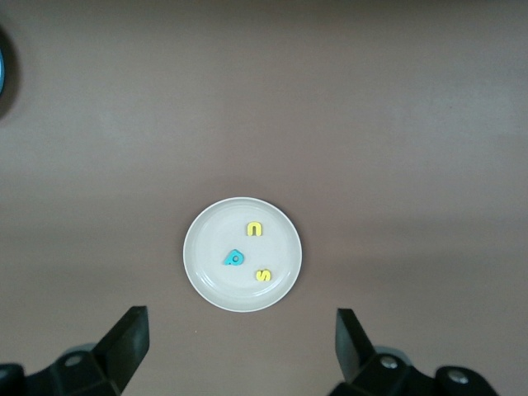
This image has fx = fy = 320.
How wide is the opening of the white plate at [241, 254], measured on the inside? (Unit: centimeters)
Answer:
18.7
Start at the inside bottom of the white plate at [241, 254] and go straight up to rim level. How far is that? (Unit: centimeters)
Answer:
1.6
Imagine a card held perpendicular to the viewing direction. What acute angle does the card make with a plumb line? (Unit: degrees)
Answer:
83
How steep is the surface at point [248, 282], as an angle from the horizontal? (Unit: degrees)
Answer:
2
